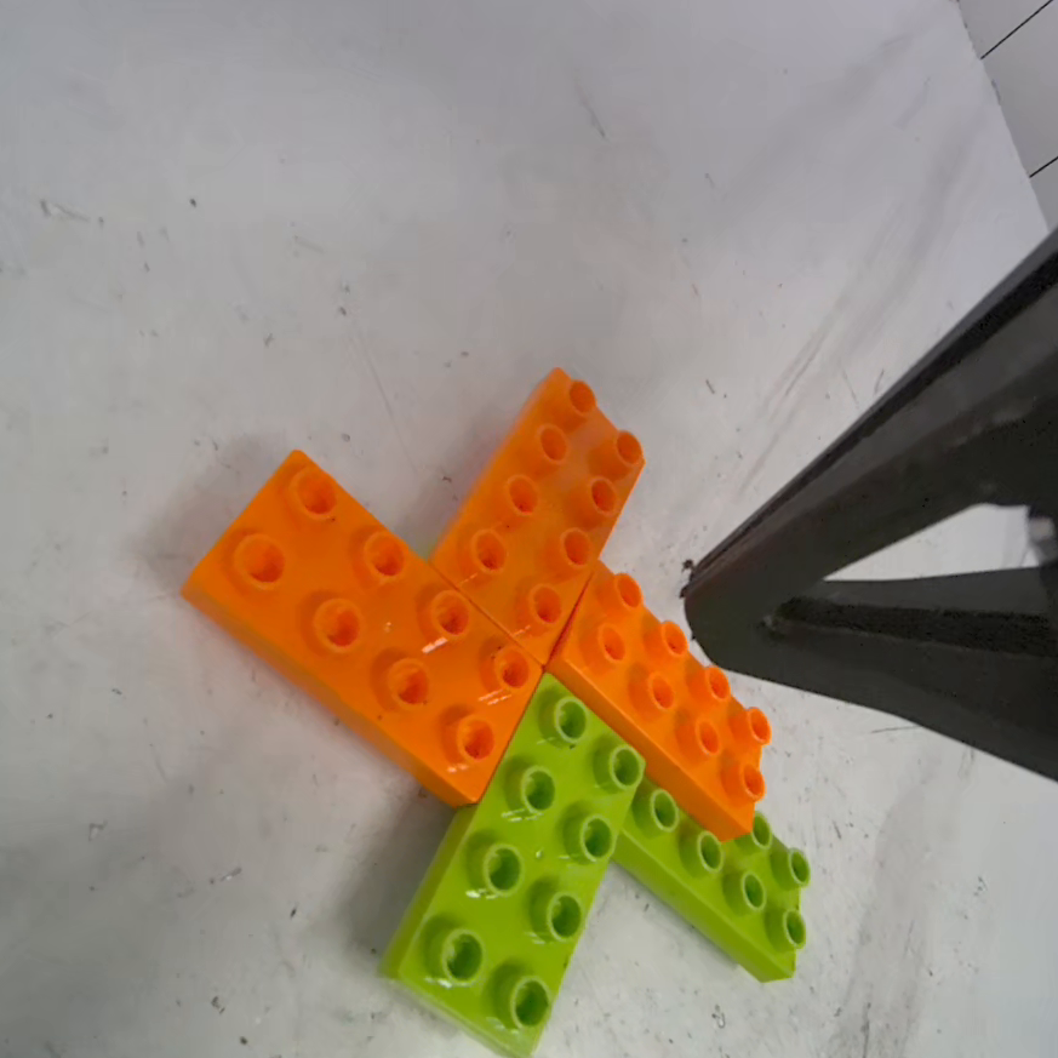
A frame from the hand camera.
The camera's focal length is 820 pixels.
To keep the orange brick near 306,581 in view, which half of the photo should you cover, the left or right?
Answer: Right
To hold on to the orange brick near 306,581 for as long as possible while panning, which way should the camera go, right or left?
Answer: Left
Using top-left origin pixel coordinates, which of the orange brick near 306,581 or the lime-green brick near 491,928 has the maximum vertical coordinate?
Answer: The lime-green brick
If you scatter-plot the objects' pixel coordinates on matplotlib's default y-up axes without inverting them, which of the orange brick near 306,581 or the lime-green brick near 491,928 is plotted higher?
Answer: The lime-green brick
